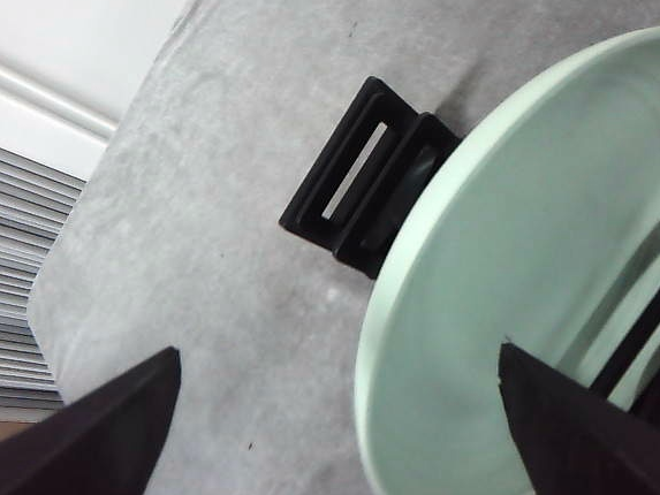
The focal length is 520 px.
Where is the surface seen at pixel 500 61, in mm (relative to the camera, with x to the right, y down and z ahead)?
(123, -135, 372)

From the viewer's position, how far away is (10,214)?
1343mm

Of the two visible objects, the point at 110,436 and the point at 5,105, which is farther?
the point at 5,105

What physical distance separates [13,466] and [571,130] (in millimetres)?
164

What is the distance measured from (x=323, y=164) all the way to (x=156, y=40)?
1.22 m

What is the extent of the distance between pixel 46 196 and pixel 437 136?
1.34 metres

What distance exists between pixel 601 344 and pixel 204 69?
54.9 centimetres

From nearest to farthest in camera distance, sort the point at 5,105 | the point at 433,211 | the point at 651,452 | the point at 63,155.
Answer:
the point at 651,452 → the point at 433,211 → the point at 5,105 → the point at 63,155

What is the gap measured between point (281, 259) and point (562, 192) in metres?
0.30

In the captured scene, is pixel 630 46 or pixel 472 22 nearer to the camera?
pixel 630 46

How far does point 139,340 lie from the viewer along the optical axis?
1.818ft

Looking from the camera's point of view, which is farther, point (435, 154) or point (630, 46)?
point (435, 154)

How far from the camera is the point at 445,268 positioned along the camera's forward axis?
0.533 feet

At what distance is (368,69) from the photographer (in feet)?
1.49

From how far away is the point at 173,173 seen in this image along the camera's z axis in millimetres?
609

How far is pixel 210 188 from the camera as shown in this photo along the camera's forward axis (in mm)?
554

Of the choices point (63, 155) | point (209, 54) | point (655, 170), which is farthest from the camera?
point (63, 155)

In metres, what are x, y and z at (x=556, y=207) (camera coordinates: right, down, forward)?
(0.080, -0.014, 0.182)

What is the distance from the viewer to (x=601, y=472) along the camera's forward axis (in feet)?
0.27

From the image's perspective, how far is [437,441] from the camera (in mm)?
194

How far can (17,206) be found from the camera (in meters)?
1.35

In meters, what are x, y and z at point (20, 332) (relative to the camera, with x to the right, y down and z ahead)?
(-0.866, 0.237, 1.483)

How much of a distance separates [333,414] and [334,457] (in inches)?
1.11
